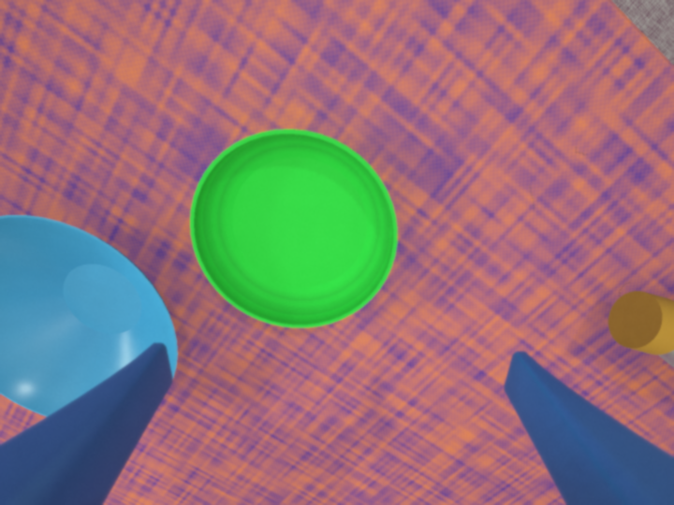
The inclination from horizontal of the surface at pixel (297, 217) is 0°.
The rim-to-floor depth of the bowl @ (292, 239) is 2.1 centimetres.
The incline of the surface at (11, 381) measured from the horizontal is 50°.
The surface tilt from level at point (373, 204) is 41°.
